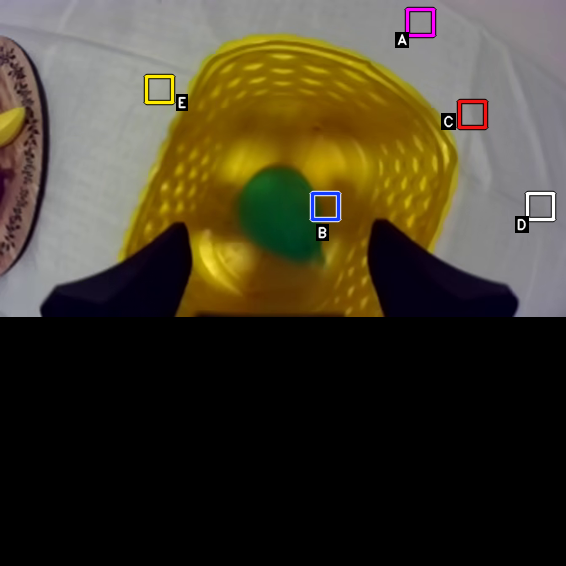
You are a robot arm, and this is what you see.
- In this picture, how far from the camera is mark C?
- 0.298 m
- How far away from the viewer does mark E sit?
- 0.275 m
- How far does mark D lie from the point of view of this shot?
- 0.298 m
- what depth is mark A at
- 0.302 m
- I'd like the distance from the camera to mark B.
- 0.275 m
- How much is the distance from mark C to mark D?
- 0.145 m
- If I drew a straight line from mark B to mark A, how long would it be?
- 0.211 m
